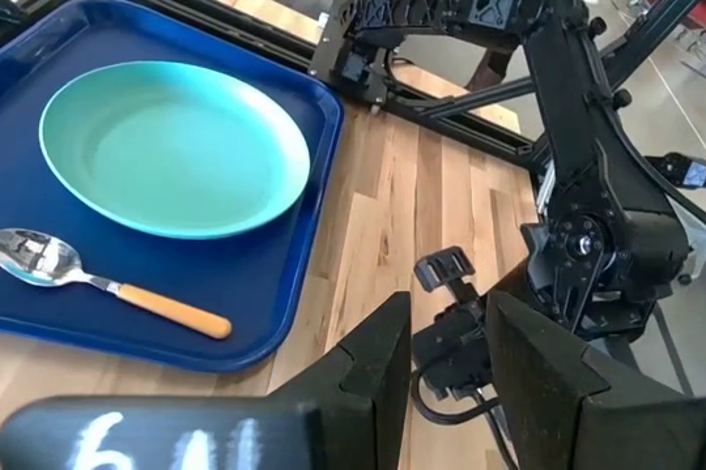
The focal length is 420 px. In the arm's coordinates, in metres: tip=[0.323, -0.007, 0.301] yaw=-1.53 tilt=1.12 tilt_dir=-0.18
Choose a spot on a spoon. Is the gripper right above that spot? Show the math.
Spoon: pixel (165, 307)
Where the gripper would land: below the image
Offset right in the image ≈ -0.123 m
Offset up in the image ≈ 0.142 m
Image right, in the arm's axes = (cos(yaw), sin(yaw)) = (cos(-1.53), sin(-1.53)) = (0.041, -0.999)
Image up, in the arm's axes = (-sin(yaw), cos(yaw)) = (0.999, 0.041)
Move = offset right × image right + offset up × image up = -0.123 × (0.041, -0.999) + 0.142 × (0.999, 0.041) = (0.137, 0.129) m
Target = tip + move = (0.323, -0.007) + (0.137, 0.129) = (0.460, 0.122) m
Length of the move = √(0.137² + 0.129²) = 0.188 m
Lined up (within 0.02 m)? 0.188 ≥ 0.02, so no
